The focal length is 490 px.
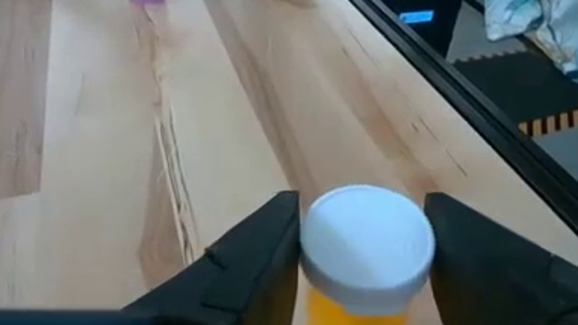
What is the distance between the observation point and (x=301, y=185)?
193 mm

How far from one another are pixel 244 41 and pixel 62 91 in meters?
0.097

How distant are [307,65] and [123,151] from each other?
4.19 inches

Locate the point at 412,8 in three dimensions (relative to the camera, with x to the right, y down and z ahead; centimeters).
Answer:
(14.0, -17.5, 53.7)

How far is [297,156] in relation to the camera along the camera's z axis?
20.5 cm

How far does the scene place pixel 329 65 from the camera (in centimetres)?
26.1

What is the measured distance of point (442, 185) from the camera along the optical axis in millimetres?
195

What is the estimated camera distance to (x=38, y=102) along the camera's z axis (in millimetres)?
226

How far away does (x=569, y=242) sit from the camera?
0.175 metres

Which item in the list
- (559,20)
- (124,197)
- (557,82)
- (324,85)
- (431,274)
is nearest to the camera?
(431,274)

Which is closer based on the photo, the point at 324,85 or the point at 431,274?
the point at 431,274

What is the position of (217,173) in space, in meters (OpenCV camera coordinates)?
(-0.028, 0.004, 0.197)

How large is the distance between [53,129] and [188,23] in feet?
0.360

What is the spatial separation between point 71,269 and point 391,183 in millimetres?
117

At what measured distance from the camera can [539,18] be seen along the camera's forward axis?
2163mm

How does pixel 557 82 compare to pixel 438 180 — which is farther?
pixel 557 82

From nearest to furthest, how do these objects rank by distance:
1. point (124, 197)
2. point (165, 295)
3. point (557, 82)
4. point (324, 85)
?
point (165, 295) < point (124, 197) < point (324, 85) < point (557, 82)

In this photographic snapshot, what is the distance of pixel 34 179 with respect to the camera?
191mm

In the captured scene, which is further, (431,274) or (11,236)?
(11,236)

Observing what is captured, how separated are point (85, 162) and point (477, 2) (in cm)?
255.8

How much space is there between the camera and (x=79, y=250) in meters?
0.167

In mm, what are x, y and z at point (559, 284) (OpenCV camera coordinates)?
(36, 16, 64)

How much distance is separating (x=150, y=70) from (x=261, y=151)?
0.273 feet
